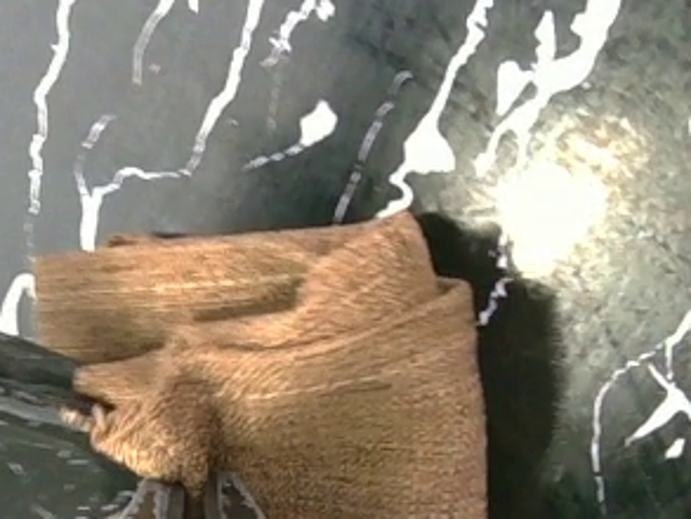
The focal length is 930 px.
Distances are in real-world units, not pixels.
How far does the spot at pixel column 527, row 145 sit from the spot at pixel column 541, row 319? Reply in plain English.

0.026 m or so.

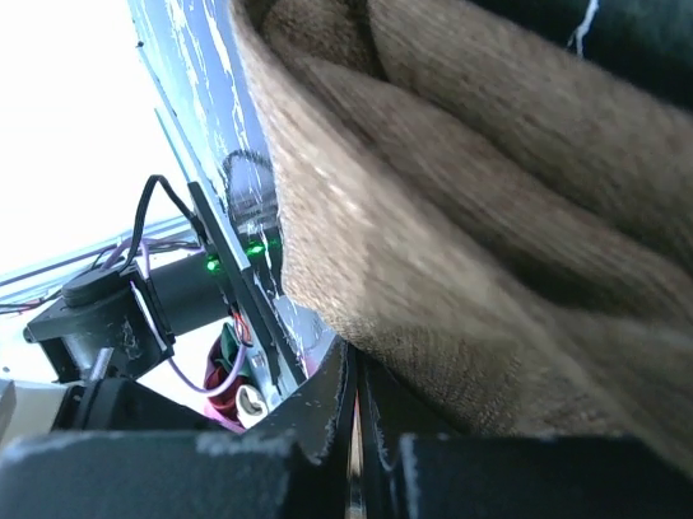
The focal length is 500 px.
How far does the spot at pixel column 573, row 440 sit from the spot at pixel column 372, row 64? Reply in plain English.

0.068 m or so.

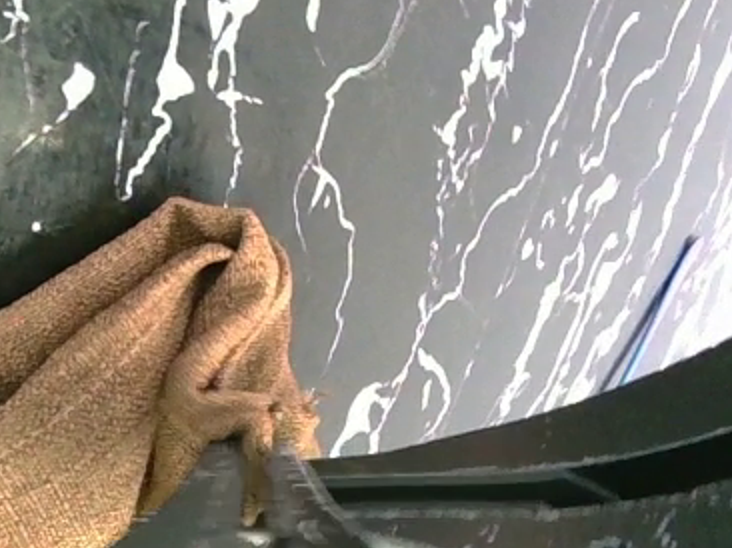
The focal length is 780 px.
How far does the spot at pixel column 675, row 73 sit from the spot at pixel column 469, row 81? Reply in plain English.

0.145 m or so.

